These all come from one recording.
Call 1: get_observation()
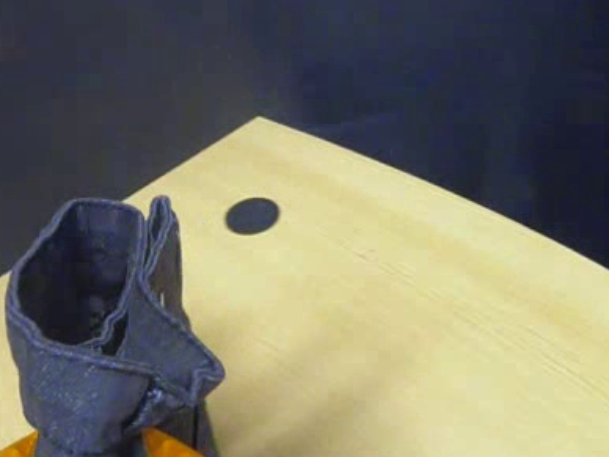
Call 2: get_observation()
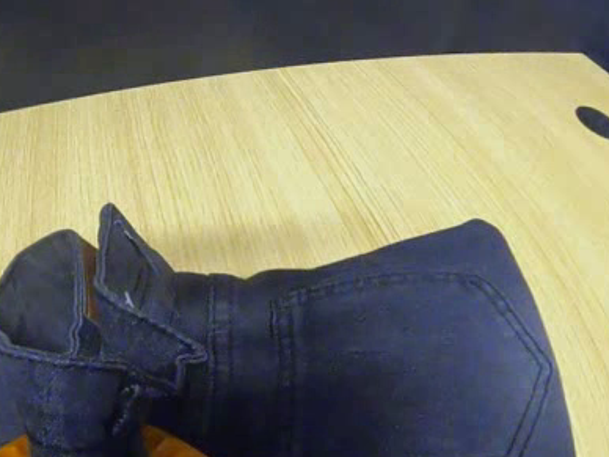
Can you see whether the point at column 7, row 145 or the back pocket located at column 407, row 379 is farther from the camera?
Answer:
The point at column 7, row 145.
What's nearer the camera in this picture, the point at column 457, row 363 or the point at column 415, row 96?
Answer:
The point at column 457, row 363.
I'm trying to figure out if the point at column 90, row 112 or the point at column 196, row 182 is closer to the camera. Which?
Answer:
The point at column 196, row 182.
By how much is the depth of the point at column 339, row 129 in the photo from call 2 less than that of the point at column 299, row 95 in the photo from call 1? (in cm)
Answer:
22.0 cm.
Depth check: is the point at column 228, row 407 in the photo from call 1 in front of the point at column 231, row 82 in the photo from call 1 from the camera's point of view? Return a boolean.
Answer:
True
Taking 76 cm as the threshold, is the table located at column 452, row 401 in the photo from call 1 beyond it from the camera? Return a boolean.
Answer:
False
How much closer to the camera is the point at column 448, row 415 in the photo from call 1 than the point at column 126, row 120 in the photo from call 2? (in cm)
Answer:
9.8 cm.
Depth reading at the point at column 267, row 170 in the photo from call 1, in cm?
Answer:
54.9 cm.
